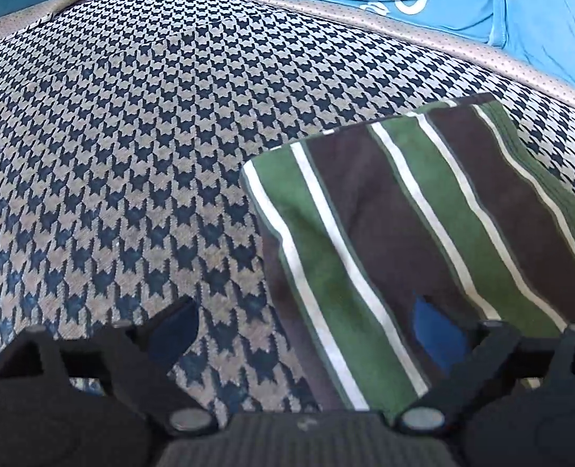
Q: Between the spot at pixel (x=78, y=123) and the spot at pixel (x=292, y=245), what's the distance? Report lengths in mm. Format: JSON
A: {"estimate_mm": 239}
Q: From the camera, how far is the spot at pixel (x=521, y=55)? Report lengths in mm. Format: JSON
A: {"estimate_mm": 366}
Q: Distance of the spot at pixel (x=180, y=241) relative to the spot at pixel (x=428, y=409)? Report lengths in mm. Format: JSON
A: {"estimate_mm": 185}
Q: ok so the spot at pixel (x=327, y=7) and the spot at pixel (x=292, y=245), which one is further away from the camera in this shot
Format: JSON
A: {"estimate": "spot at pixel (x=327, y=7)"}
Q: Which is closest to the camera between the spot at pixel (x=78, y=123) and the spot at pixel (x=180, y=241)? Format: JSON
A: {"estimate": "spot at pixel (x=180, y=241)"}
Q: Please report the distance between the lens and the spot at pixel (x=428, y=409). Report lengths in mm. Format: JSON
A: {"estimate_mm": 62}
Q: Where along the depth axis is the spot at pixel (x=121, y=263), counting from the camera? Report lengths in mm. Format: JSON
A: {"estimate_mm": 211}
